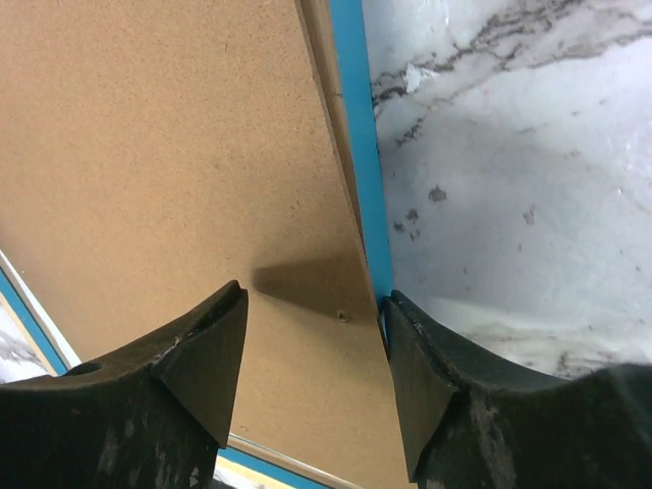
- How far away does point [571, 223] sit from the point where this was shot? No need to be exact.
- 12 cm
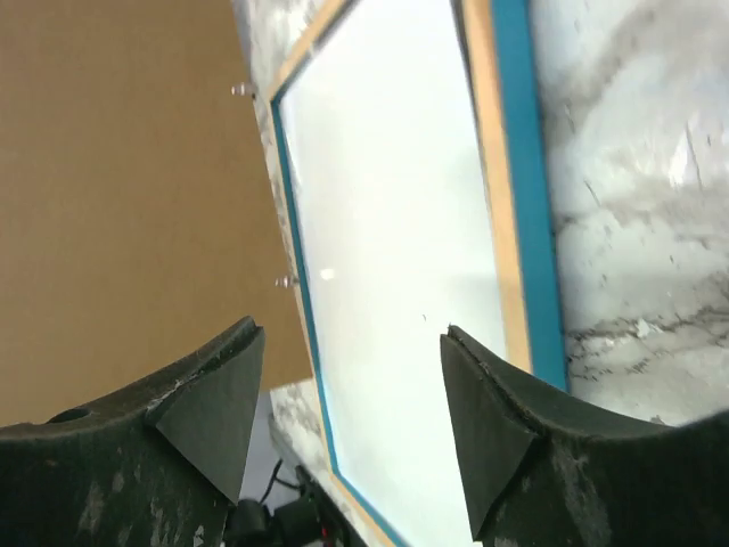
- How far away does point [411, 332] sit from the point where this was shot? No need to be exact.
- 33 cm
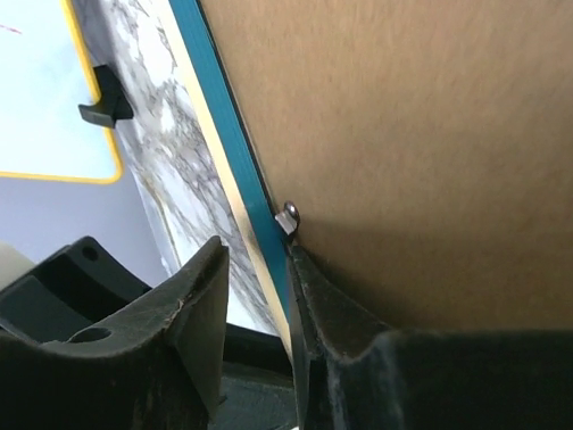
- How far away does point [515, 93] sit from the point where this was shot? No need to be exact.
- 6 cm
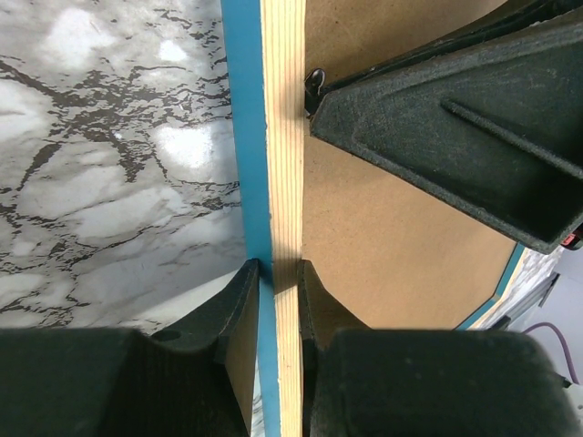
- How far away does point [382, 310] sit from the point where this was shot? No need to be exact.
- 24 cm
